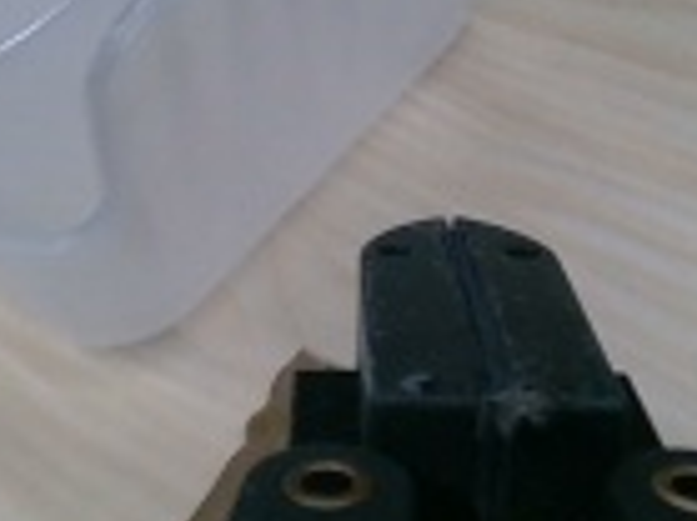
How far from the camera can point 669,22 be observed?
26.3 cm

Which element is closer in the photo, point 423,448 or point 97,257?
point 423,448

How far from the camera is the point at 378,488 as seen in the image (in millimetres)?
74

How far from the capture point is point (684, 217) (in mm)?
233

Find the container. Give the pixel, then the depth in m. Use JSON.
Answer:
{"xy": [283, 2], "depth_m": 0.184}

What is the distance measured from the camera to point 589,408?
0.255ft

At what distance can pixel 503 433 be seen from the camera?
0.256ft

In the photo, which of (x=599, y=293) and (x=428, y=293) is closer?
(x=428, y=293)

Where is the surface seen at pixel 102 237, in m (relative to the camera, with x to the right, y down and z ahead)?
(-0.041, -0.004, 0.183)

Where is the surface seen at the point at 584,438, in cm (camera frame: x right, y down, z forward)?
(1.7, 1.3, 7.8)

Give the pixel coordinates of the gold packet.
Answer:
(273, 418)

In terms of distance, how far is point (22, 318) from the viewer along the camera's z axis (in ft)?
0.76

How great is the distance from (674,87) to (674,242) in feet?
0.14

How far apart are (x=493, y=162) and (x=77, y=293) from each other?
98mm

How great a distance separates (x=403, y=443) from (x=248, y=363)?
0.14 m

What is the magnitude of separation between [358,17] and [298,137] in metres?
0.03

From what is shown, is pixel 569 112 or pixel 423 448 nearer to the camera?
pixel 423 448

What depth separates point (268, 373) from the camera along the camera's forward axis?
220 mm

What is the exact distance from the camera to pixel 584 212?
0.24 m
